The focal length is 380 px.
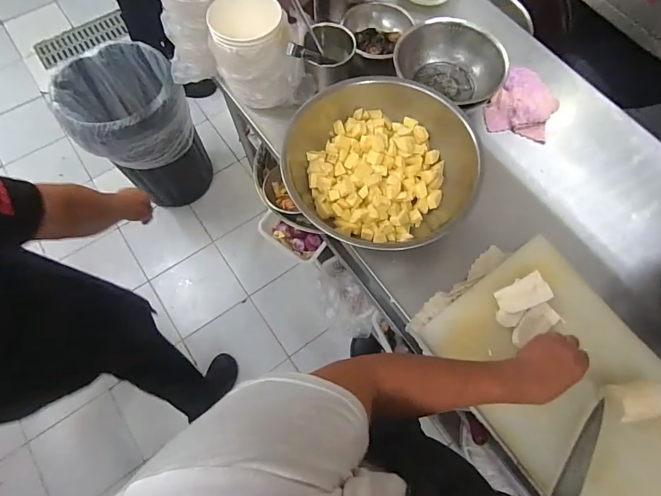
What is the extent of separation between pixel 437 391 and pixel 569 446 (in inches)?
11.48

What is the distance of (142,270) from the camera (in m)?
1.662

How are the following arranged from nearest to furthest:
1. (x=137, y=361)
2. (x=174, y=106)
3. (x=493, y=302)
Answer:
1. (x=493, y=302)
2. (x=137, y=361)
3. (x=174, y=106)

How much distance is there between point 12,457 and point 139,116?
52.67 inches

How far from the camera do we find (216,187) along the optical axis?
1.753 metres

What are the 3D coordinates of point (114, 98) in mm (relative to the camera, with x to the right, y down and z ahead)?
(-817, -569, 1505)

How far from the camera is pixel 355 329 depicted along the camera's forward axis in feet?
4.156

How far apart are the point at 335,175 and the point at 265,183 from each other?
1.128 feet

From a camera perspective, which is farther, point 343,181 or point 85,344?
point 85,344

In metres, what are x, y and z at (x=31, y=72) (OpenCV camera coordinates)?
(-1.587, -0.931, 2.128)

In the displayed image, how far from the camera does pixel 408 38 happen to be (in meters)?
0.783

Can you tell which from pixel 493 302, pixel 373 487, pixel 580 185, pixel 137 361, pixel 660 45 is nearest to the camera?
pixel 373 487

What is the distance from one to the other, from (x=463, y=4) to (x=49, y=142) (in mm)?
2084

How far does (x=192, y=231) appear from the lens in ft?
5.659

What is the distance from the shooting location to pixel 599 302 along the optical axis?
635mm

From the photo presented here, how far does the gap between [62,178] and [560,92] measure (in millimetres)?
2051

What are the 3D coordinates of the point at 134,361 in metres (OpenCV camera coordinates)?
(-0.509, 0.298, 1.023)

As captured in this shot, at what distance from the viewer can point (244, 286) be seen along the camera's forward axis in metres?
1.669

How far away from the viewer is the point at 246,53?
28.38 inches

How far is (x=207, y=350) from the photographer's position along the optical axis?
1532 mm

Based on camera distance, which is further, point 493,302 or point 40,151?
point 40,151

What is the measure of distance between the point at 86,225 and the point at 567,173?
3.210 ft

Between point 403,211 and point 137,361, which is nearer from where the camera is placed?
point 403,211
